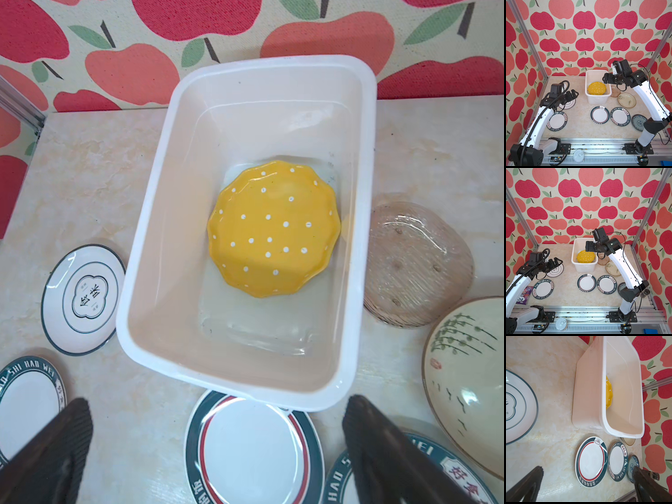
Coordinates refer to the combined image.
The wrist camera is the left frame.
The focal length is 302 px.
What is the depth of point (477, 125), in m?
0.431
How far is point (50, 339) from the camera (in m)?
0.522
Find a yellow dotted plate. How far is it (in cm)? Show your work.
Location: (273, 226)
Edge pixels: (265, 163), (280, 295)
Apparent span = √((280 - 265)² + (295 - 163)²) = 133 px
Physical span ≈ 19.1 cm
Depth = focal length × physical span / apparent span = 302 × 19.1 / 133 = 43.4 cm
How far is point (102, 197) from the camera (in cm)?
60.3
